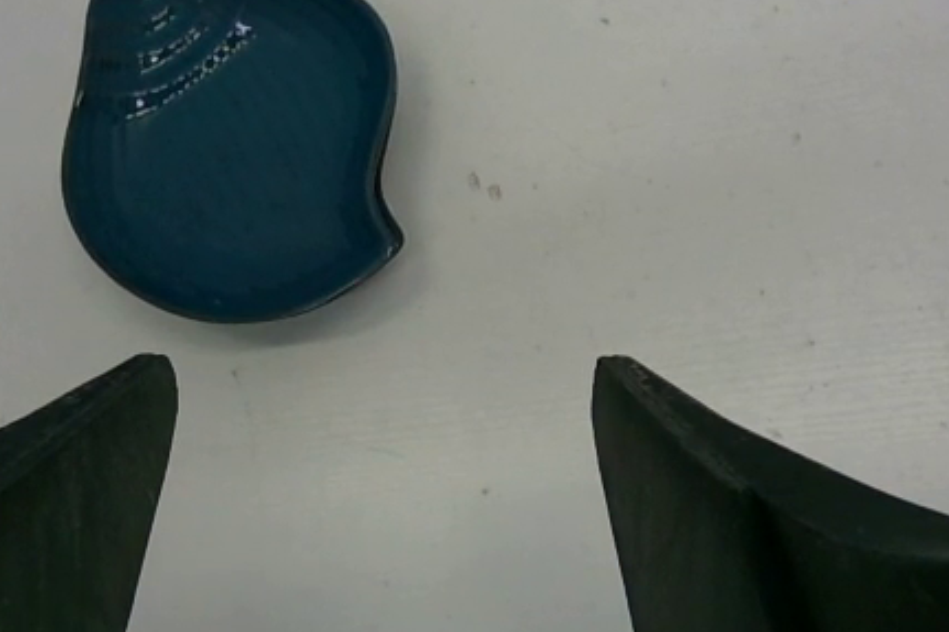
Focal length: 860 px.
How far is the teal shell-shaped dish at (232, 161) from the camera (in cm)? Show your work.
Physical size ≈ 14.0 cm
Opposite edges: (74, 109), (382, 164)
Apparent size = √((382 − 74)² + (164 − 109)²) = 313 px
Distance = focal length × physical size ÷ apparent size = 860 × 14.0 ÷ 313 = 38.5 cm
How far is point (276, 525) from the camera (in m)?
0.368
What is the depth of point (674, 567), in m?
0.103
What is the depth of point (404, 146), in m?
0.400
